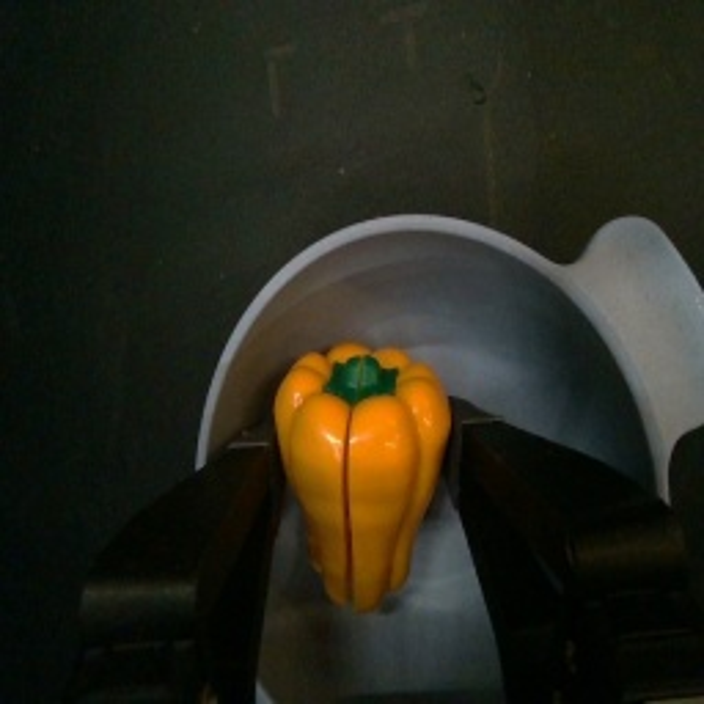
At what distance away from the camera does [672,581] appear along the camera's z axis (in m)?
0.072

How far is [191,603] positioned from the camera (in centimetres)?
6.9

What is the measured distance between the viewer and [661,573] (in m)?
0.072

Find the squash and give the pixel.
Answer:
(358, 468)

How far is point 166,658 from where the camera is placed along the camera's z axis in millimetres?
68

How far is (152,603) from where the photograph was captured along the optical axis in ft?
0.226

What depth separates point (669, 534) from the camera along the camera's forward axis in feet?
0.238
